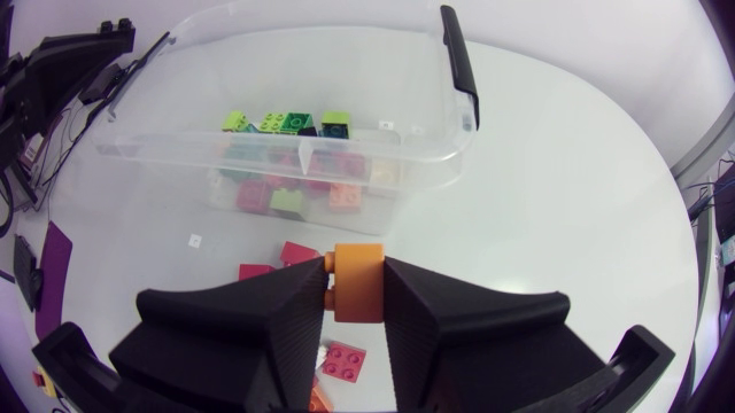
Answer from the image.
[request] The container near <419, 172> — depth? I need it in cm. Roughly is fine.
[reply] Close to 10 cm.
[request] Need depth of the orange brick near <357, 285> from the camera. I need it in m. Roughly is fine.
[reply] The orange brick near <357, 285> sits about 0.09 m away.
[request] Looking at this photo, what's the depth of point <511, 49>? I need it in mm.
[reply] Somewhere near 422 mm.
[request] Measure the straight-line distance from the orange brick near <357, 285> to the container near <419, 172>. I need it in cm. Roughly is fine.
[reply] Around 5 cm, point to point.
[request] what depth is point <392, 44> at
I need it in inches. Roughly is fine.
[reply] Roughly 9 in from the viewpoint.
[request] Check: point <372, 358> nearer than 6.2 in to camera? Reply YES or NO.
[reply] NO
